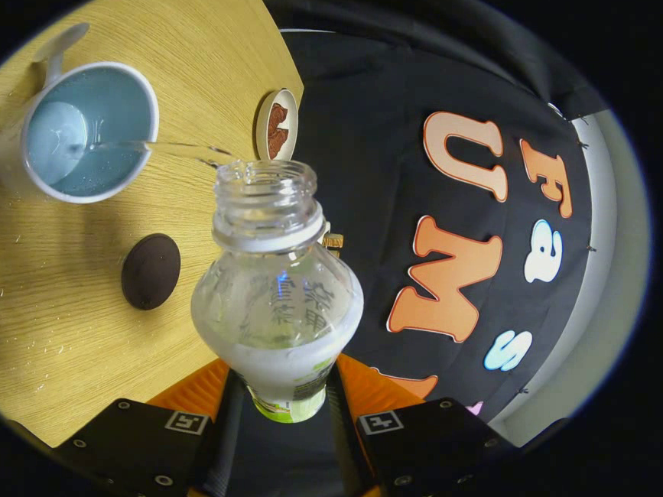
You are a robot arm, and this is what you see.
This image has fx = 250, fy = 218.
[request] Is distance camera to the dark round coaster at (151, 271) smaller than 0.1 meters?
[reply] no
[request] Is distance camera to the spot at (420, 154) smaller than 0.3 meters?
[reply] no
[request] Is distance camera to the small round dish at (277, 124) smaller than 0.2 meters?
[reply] no
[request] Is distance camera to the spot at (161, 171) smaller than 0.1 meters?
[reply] no
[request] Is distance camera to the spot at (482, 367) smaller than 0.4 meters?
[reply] no
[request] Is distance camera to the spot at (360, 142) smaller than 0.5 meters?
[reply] no
